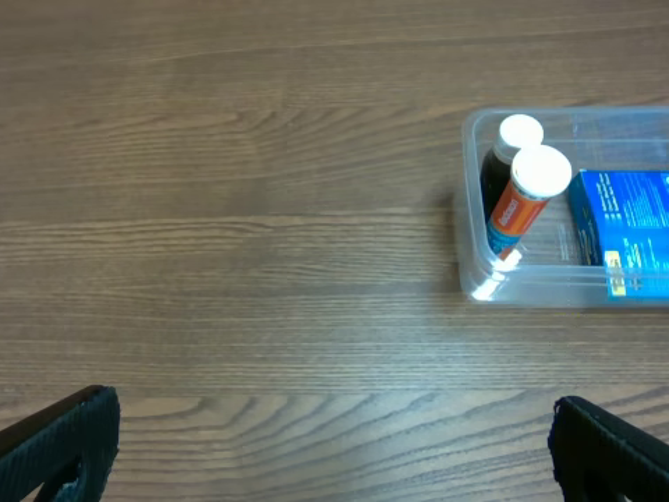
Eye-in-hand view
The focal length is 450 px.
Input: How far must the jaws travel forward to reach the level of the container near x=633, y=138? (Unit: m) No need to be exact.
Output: Around 0.28 metres.
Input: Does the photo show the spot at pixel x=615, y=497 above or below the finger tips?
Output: Below.
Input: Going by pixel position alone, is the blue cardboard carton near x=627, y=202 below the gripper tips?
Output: No.
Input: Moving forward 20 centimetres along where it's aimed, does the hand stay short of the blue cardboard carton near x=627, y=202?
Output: Yes.
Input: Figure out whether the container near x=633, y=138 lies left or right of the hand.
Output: Right.
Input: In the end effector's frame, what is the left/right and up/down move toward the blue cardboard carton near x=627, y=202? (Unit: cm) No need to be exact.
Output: Right 24 centimetres, down 5 centimetres.
